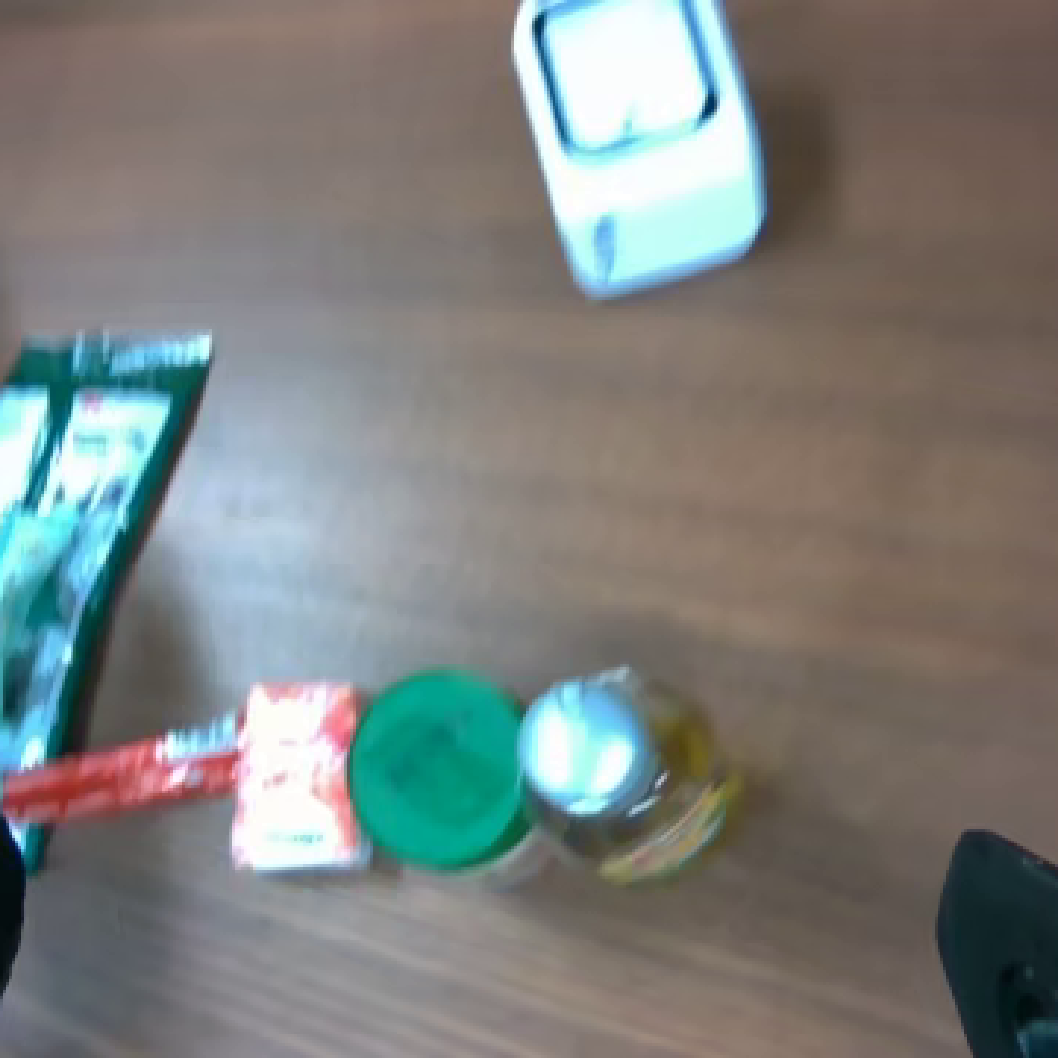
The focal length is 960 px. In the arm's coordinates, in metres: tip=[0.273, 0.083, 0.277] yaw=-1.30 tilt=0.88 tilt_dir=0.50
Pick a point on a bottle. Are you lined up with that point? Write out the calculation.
Bottle: at (630, 783)
Where the gripper would land if lowered vertically: (693, 929)
Gap right in the image ≈ -0.001 m
Gap up in the image ≈ 0.029 m
Image right, in the arm's axes = (cos(yaw), sin(yaw)) = (cos(-1.30), sin(-1.30)) = (0.267, -0.964)
Image up, in the arm's axes = (-sin(yaw), cos(yaw)) = (0.964, 0.267)
Move = gap right * image right + gap up * image up = -0.001 * (0.267, -0.964) + 0.029 * (0.964, 0.267) = (0.028, 0.009) m
New position = tip + move = (0.273, 0.083) + (0.028, 0.009) = (0.301, 0.092) m
Distance to move = sqrt(0.028^2 + 0.009^2) = 0.029 m
Lined up (within 0.02 m)? 0.029 >= 0.02, so no
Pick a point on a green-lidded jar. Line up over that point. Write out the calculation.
Green-lidded jar: at (436, 777)
Where the gripper would land if lowered vertically: (693, 929)
Gap right in the image ≈ -0.075 m
Gap up in the image ≈ 0.046 m
Image right, in the arm's axes = (cos(yaw), sin(yaw)) = (cos(-1.30), sin(-1.30)) = (0.267, -0.964)
Image up, in the arm's axes = (-sin(yaw), cos(yaw)) = (0.964, 0.267)
Move = gap right * image right + gap up * image up = -0.075 * (0.267, -0.964) + 0.046 * (0.964, 0.267) = (0.024, 0.085) m
New position = tip + move = (0.273, 0.083) + (0.024, 0.085) = (0.297, 0.168) m
Distance to move = sqrt(0.024^2 + 0.085^2) = 0.088 m
Lined up before moving (within 0.02 m)? 0.088 >= 0.02, so no
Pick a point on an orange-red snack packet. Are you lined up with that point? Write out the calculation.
Orange-red snack packet: at (298, 827)
Where the gripper would land if lowered vertically: (693, 929)
Gap right in the image ≈ -0.152 m
Gap up in the image ≈ 0.038 m
Image right, in the arm's axes = (cos(yaw), sin(yaw)) = (cos(-1.30), sin(-1.30)) = (0.267, -0.964)
Image up, in the arm's axes = (-sin(yaw), cos(yaw)) = (0.964, 0.267)
Move = gap right * image right + gap up * image up = -0.152 * (0.267, -0.964) + 0.038 * (0.964, 0.267) = (-0.004, 0.157) m
New position = tip + move = (0.273, 0.083) + (-0.004, 0.157) = (0.269, 0.240) m
Distance to move = sqrt((-0.004)^2 + 0.157^2) = 0.157 m
Lined up (within 0.02 m)? 0.157 >= 0.02, so no
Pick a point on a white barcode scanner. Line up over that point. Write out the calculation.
White barcode scanner: at (645, 130)
Where the gripper would land if lowered vertically: (693, 929)
Gap right in the image ≈ 0.011 m (measured in the arm's xy plane; from this camera angle, the point appears left of the landing spot)
Gap up in the image ≈ 0.326 m
Image right, in the arm's axes = (cos(yaw), sin(yaw)) = (cos(-1.30), sin(-1.30)) = (0.267, -0.964)
Image up, in the arm's axes = (-sin(yaw), cos(yaw)) = (0.964, 0.267)
Move = gap right * image right + gap up * image up = 0.011 * (0.267, -0.964) + 0.326 * (0.964, 0.267) = (0.317, 0.076) m
New position = tip + move = (0.273, 0.083) + (0.317, 0.076) = (0.590, 0.159) m
Distance to move = sqrt(0.317^2 + 0.076^2) = 0.326 m
Lined up before moving (within 0.02 m)? 0.326 >= 0.02, so no
